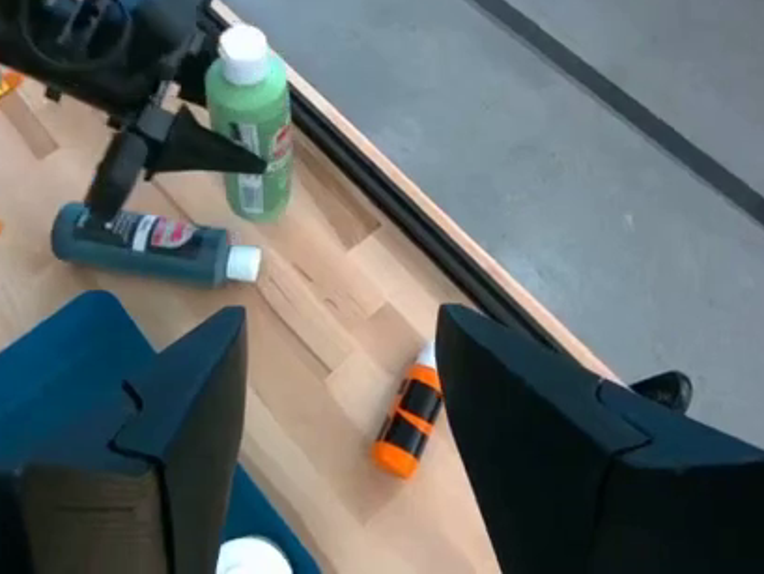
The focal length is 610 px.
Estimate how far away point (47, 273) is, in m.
0.507
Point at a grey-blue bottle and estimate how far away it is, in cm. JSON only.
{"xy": [152, 245], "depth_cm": 48.1}
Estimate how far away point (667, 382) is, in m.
0.453
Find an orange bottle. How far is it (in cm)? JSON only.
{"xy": [408, 419], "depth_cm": 43.1}
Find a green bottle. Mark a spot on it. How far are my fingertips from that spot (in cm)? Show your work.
Where the fingertips would meet: pixel (356, 335), depth: about 10.9 cm
Green bottle: pixel (253, 126), depth: about 38.2 cm
Forward = object depth - fingertip depth = 38.2 - 10.9 = 27.3 cm
Right of the fingertips: about -3.9 cm
Down from the fingertips: about -8.5 cm
Distance = sqrt(forward^2 + right^2 + down^2) = sqrt(27.3^2 + (-3.9)^2 + (-8.5)^2) = 28.9 cm
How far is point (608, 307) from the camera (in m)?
1.409
